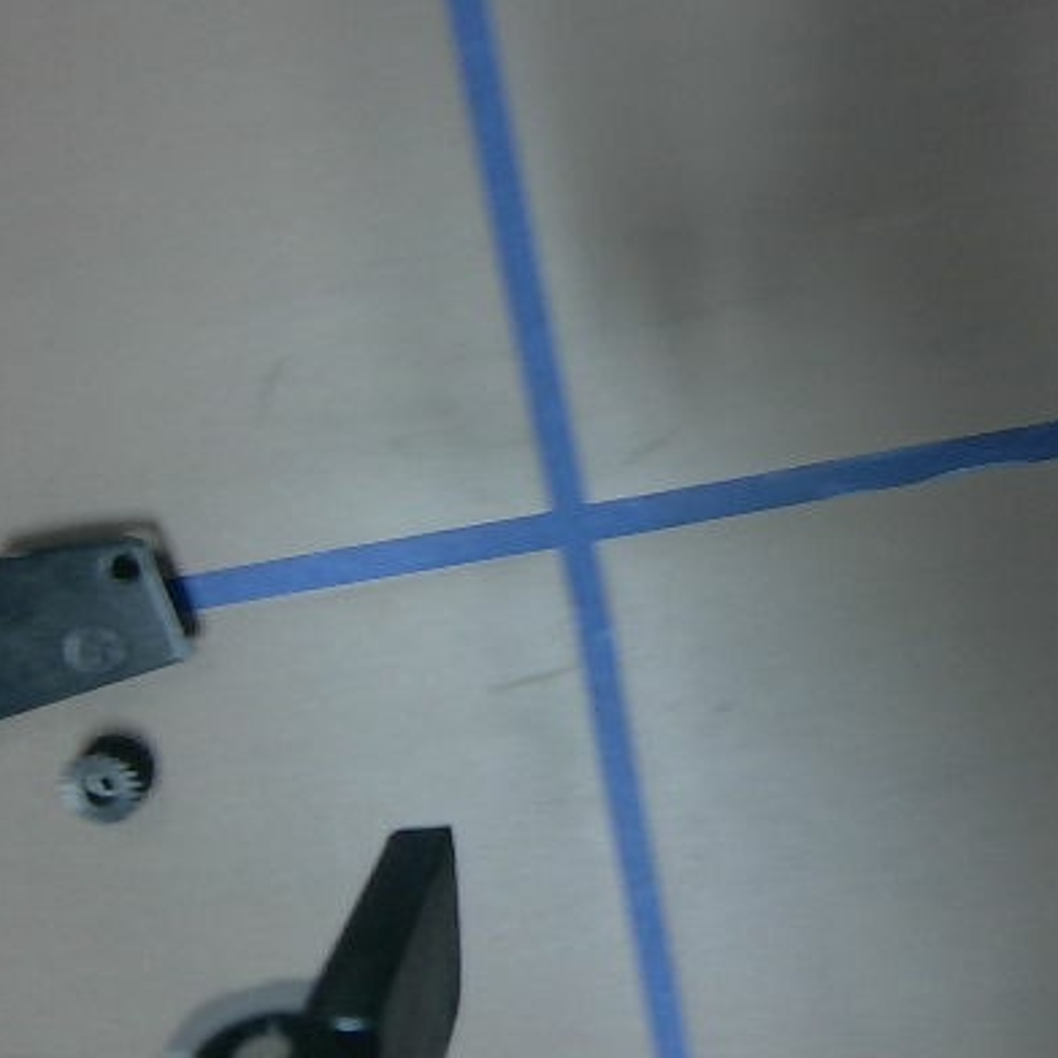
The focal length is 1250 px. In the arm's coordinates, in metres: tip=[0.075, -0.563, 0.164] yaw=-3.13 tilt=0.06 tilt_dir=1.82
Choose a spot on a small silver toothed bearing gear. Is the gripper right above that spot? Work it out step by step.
Small silver toothed bearing gear: pixel (106, 780)
Spot straight below the gripper: (730, 518)
Error right in the picture ~ -0.171 m
Error up in the picture ~ -0.067 m
Picture right, in the arm's axes = (cos(yaw), sin(yaw)) = (cos(-3.13), sin(-3.13)) = (-1.000, -0.012)
Picture up, in the arm's axes = (-sin(yaw), cos(yaw)) = (0.012, -1.000)
Move = error right * picture right + error up * picture up = -0.171 * (-1.000, -0.012) + (-0.067) * (0.012, -1.000) = (0.170, 0.069) m
Goal = tip + move = (0.075, -0.563) + (0.170, 0.069) = (0.245, -0.494) m
Distance to move = sqrt(0.170**2 + 0.069**2) = 0.183 m
Lined up (within 0.02 m)? 0.183 >= 0.02, so no
